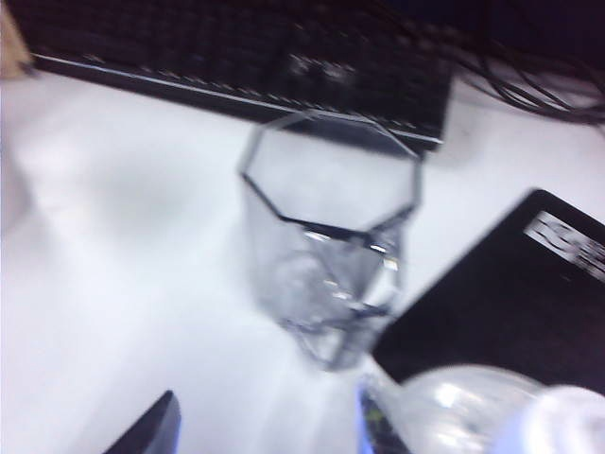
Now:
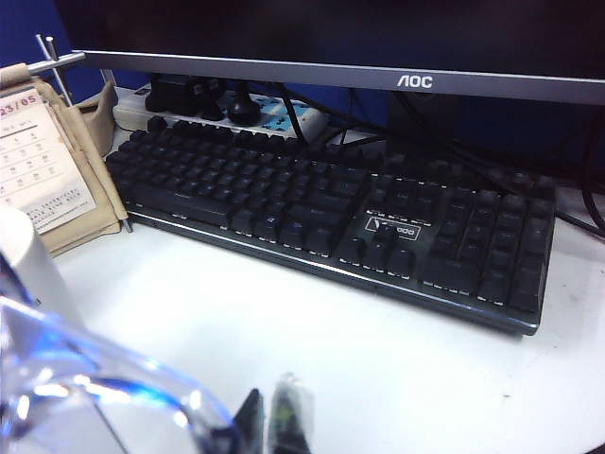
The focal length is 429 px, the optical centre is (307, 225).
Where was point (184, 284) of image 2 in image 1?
[109, 124]
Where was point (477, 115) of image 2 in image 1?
out of view
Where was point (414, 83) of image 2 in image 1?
out of view
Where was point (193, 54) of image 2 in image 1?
out of view
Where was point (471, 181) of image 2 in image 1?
[387, 29]
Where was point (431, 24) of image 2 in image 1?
out of view
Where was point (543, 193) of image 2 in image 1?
[447, 41]
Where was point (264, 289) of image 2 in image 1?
[195, 129]
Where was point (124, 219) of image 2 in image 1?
[28, 63]
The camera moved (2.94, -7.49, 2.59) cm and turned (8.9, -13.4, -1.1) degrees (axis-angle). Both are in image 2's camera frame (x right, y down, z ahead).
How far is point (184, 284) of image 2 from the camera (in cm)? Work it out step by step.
In image 1: (109, 124)
Lens distortion: small
With the camera's turn undone = (109, 124) rotated by (-8.9, 13.4, 1.1) degrees = (225, 195)
Shift in y = 195 − 284 = -89 px
Pixels from centre = 195 − 225 = -30 px
Depth = (focal length × move down − pixels from centre × move ahead) ÷ shift = (429 × (-7.49) − (-30) × 2.59) ÷ (-89) = (-3213.21 − (-77.7)) ÷ (-89) = -3135.51 ÷ (-89) = 35.2 cm
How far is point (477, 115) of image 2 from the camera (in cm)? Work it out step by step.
In image 1: out of view, so can't triangulate
Depth ≈ 43.4 cm
